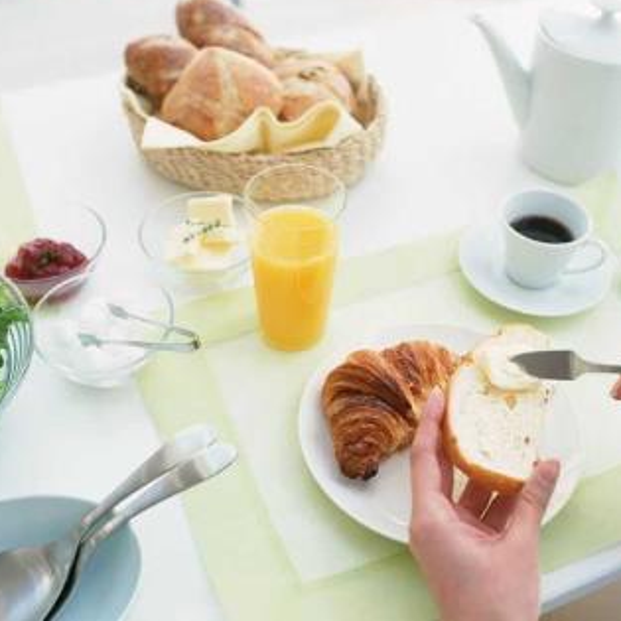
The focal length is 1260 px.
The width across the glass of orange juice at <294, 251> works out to 68 millimeters.
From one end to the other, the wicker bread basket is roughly 216 millimeters.
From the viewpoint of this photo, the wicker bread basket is 1134 millimeters away.
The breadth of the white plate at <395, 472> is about 203 millimeters.
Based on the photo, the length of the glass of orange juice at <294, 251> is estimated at 149 millimeters.
